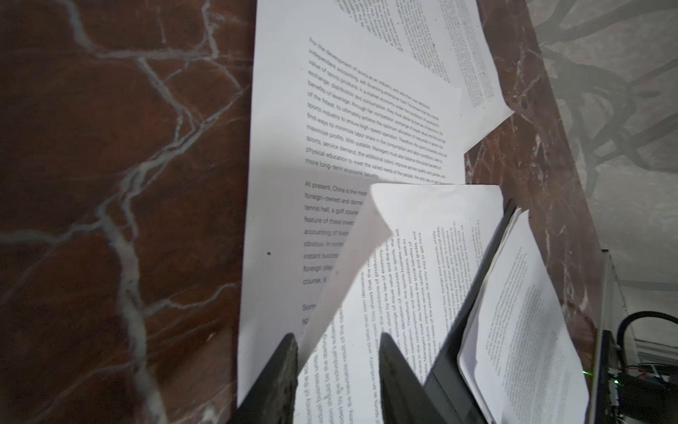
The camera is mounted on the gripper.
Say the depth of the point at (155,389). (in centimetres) 9.0 centimetres
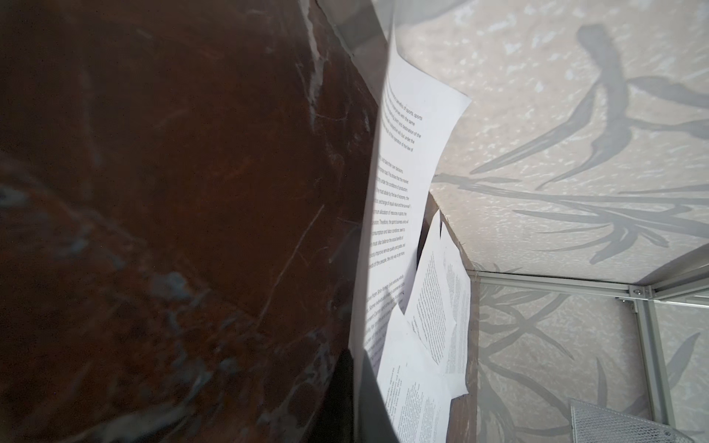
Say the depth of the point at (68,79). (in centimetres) 5.3 centimetres
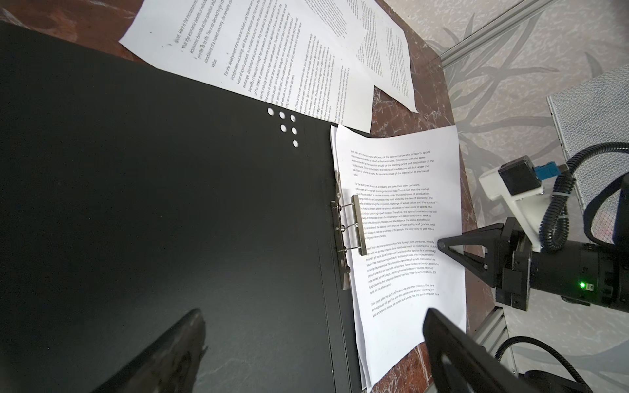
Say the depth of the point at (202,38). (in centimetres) 20.8 centimetres
